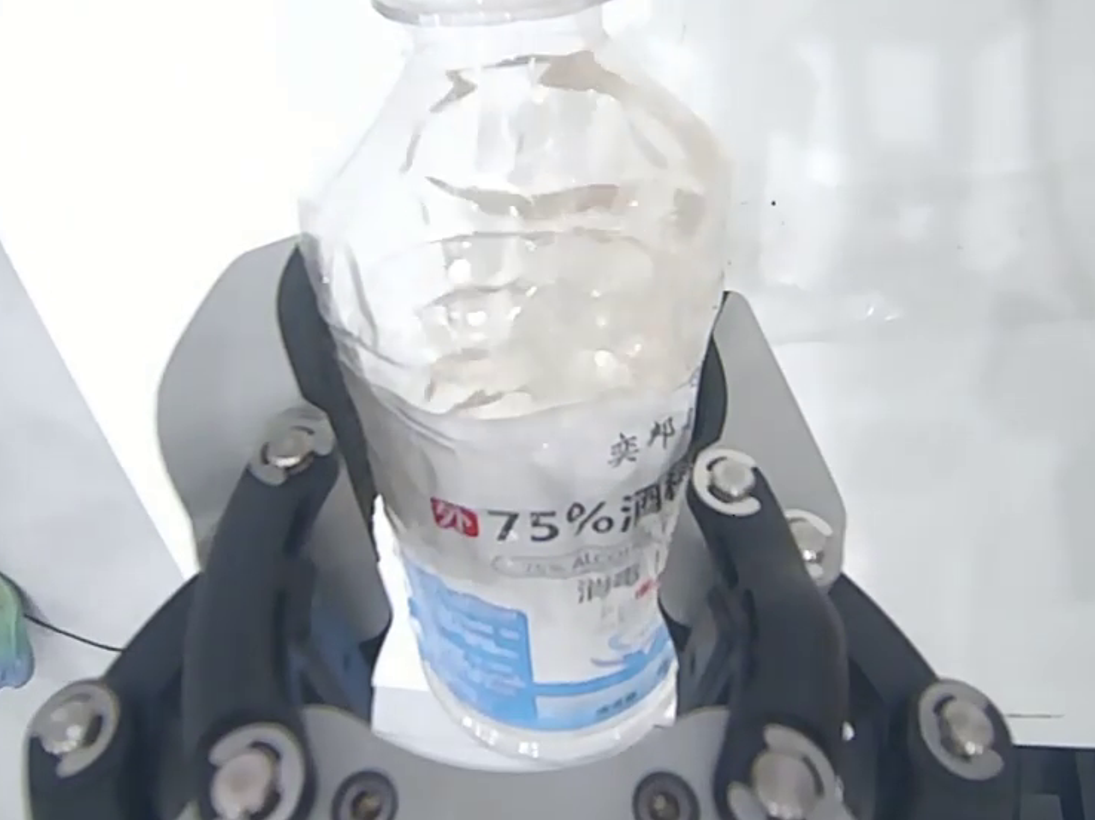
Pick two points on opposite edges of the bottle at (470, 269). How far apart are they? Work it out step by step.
True span ~ 5.9 cm
Edges: (312, 269), (723, 269)
Apparent span = 723 - 312 = 411 px
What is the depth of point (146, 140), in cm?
24.2
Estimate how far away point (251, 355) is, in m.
0.10
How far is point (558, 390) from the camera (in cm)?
9.3
